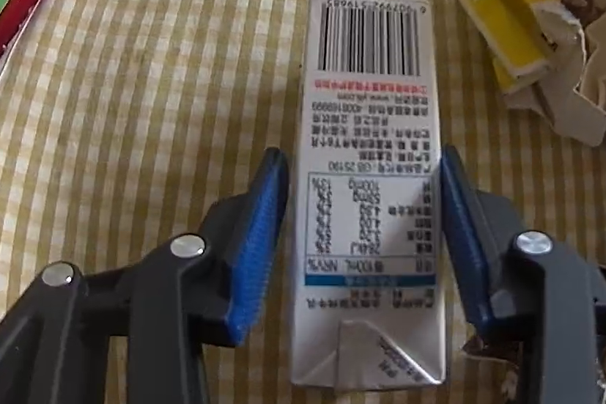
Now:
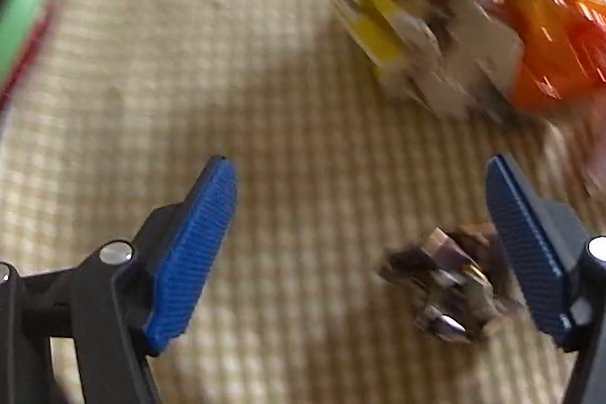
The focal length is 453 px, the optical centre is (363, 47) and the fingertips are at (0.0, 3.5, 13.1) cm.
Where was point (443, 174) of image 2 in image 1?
[556, 213]
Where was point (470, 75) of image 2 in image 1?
[605, 90]
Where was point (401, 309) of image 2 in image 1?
[480, 384]
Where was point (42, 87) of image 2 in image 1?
[45, 39]
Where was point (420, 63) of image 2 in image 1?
[556, 66]
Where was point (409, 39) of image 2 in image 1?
[552, 34]
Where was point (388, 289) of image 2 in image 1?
[470, 362]
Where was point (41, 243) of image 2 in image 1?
[21, 249]
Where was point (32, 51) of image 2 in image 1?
out of view
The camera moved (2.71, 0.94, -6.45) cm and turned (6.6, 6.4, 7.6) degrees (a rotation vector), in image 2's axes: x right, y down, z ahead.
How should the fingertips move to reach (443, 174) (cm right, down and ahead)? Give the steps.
Same point in image 1: (556, 213)
Lens distortion: too large to triangulate
Depth by eye ≈ 22.6 cm
Right of the camera ≈ 4.2 cm
Down from the camera ≈ 6.6 cm
Offset = (right, down, depth) − fingertips = (4.2, 6.6, 22.6) − (0.0, 3.5, 13.1) = (4.2, 3.1, 9.5) cm
Between the fingers? no
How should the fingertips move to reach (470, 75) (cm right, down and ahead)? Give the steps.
Same point in image 1: (605, 90)
Lens distortion: too large to triangulate
Depth by eye ≈ 24.4 cm
Right of the camera ≈ 5.9 cm
Down from the camera ≈ 1.6 cm
Offset = (right, down, depth) − fingertips = (5.9, 1.6, 24.4) − (0.0, 3.5, 13.1) = (5.9, -1.9, 11.3) cm
Between the fingers? no
